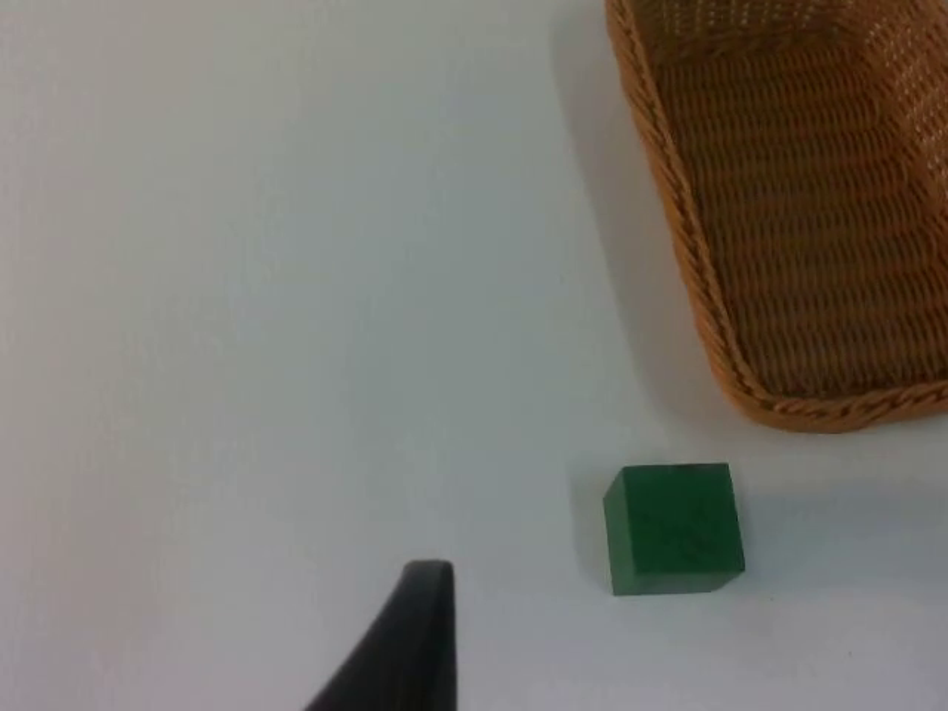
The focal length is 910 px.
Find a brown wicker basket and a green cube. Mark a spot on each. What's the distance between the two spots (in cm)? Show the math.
Brown wicker basket: pixel (711, 328), depth ≈ 41.7 cm
Green cube: pixel (674, 528), depth ≈ 39.2 cm
Offset across the image ≈ 9.0 cm
Depth offset = 41.7 − 39.2 = 2.5 cm
Distance = √(offset across the image² + depth offset²) = √(9.0² + 2.5²) = 9.3 cm
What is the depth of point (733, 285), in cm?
48.8
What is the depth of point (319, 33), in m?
0.561
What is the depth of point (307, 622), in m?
0.415
